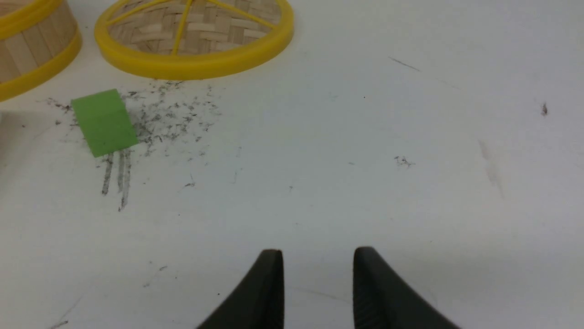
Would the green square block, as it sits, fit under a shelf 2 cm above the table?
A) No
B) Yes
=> A
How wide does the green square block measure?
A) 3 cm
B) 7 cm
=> A
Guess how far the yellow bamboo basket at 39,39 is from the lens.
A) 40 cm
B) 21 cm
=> A
